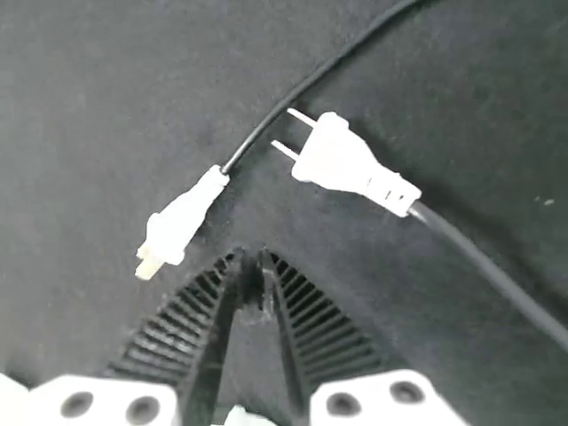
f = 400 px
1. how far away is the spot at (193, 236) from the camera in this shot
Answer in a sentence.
The spot at (193, 236) appears at a camera distance of 16.9 cm.
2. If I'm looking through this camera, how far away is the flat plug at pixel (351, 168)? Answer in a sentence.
The scene depth at the flat plug at pixel (351, 168) is 12.6 cm.
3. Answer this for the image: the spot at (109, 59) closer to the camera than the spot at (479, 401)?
no
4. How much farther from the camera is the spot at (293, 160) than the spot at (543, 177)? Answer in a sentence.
The spot at (293, 160) is farther from the camera than the spot at (543, 177) by 3.0 cm.
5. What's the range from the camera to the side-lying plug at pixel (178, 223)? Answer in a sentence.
From the viewpoint of this photo, the side-lying plug at pixel (178, 223) is 15.5 cm away.
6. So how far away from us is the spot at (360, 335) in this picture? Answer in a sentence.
The distance from the camera to the spot at (360, 335) comes out to 9.3 cm.
